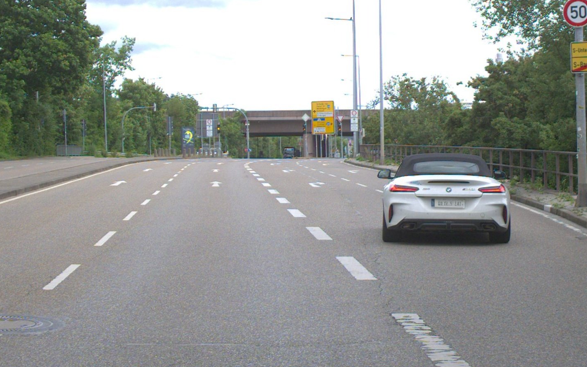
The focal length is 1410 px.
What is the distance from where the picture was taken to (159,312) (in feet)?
40.3

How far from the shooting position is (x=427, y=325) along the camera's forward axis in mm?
11593

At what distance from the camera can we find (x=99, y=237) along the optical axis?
2130 centimetres

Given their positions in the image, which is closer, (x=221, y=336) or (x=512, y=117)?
(x=221, y=336)

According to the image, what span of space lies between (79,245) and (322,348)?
9663 mm

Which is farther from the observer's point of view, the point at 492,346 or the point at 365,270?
the point at 365,270

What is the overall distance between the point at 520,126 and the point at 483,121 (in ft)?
8.38

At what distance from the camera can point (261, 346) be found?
34.2 ft

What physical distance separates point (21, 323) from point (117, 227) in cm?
1201

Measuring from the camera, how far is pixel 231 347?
10.3 m

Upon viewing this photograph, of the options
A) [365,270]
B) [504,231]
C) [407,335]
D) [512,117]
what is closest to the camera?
[407,335]

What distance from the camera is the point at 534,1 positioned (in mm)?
38672

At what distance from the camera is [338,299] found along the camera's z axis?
44.3 feet

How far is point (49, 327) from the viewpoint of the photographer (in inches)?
447

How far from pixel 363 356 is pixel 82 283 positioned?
545 centimetres

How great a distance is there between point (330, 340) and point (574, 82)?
81.5 ft

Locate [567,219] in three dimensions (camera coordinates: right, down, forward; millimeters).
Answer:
(5211, 679, 26834)

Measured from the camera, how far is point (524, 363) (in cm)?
979

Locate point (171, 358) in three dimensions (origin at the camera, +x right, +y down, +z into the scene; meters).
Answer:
(-0.84, 1.19, 9.70)

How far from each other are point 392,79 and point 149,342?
63802mm

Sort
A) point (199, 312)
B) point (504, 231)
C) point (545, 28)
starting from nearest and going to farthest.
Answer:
point (199, 312), point (504, 231), point (545, 28)

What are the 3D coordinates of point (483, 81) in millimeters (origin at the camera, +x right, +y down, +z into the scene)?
(7332, -3921, 54333)

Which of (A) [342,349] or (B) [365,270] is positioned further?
(B) [365,270]
